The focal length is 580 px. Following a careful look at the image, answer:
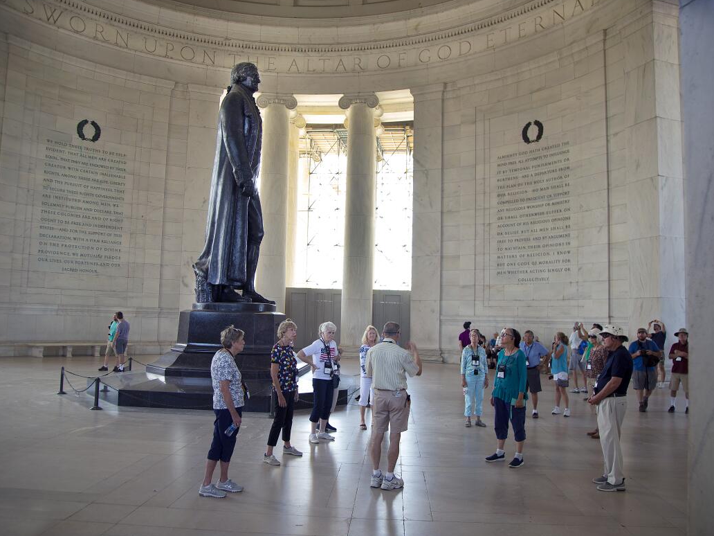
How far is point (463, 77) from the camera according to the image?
18894 millimetres

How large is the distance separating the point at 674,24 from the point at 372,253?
1084 centimetres

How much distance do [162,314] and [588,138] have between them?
45.8 ft

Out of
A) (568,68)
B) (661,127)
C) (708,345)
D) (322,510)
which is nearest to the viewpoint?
(708,345)

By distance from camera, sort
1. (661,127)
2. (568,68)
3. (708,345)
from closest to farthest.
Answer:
(708,345)
(661,127)
(568,68)

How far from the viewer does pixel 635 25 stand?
1451 cm

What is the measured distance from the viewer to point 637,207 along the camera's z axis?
14.2 metres

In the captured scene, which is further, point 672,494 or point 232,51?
point 232,51

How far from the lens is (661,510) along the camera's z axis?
15.7 feet

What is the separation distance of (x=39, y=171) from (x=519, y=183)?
14166mm

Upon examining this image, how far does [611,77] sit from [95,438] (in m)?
14.7

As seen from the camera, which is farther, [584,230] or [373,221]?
[373,221]

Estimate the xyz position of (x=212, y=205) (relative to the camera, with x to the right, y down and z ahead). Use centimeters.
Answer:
(-237, -102, 952)

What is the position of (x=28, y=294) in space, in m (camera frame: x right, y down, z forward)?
(-9.44, 0.76, 16.72)

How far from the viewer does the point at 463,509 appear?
4662mm

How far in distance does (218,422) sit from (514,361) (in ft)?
10.9

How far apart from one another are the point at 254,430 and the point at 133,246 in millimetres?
13085

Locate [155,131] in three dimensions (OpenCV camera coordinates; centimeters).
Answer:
(-666, -451, 1922)

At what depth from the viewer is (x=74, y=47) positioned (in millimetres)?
17893

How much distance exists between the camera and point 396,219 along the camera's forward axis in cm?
2893

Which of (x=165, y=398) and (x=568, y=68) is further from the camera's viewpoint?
(x=568, y=68)

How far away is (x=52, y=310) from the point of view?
17.2 metres

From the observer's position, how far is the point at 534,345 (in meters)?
9.12
